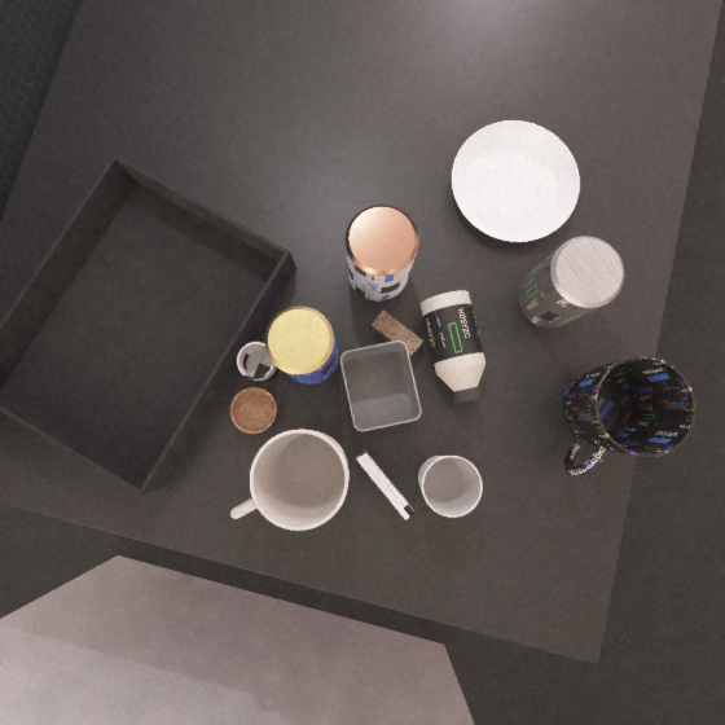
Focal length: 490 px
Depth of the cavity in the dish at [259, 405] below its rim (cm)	2
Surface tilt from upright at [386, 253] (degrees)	90
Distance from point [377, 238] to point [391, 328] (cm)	12
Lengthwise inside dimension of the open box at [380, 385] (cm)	8
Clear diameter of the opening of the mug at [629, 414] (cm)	9
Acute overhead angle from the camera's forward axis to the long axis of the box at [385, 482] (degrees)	42
